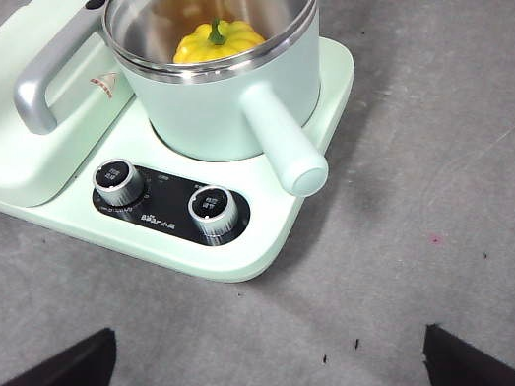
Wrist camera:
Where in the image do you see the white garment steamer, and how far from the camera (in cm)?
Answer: Not in view.
